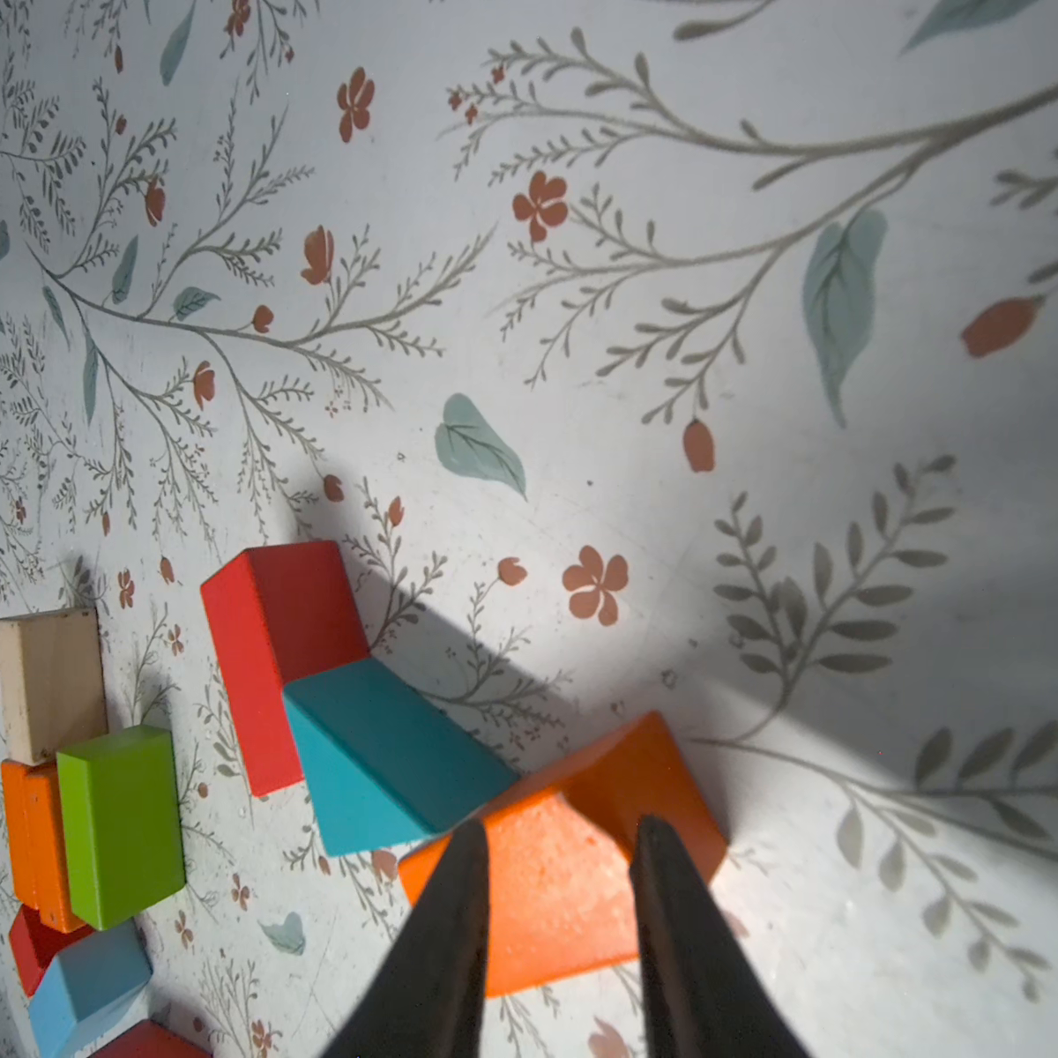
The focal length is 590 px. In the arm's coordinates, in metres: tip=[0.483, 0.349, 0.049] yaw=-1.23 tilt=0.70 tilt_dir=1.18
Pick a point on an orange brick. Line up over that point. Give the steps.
Orange brick: pixel (553, 915)
Spot straight below the gripper: (590, 840)
Offset right in the image ≈ -0.008 m
Offset up in the image ≈ -0.015 m
Image right, in the arm's axes = (cos(yaw), sin(yaw)) = (cos(-1.23), sin(-1.23)) = (0.334, -0.942)
Image up, in the arm's axes = (-sin(yaw), cos(yaw)) = (0.942, 0.334)
Move = offset right × image right + offset up × image up = -0.008 × (0.334, -0.942) + (-0.015) × (0.942, 0.334) = (-0.017, 0.003) m
Goal = tip + move = (0.483, 0.349) + (-0.017, 0.003) = (0.466, 0.352) m
Distance to move = √((-0.017)² + 0.003²) = 0.017 m
Lined up already (within 0.02 m)? 0.017 < 0.02, so yes
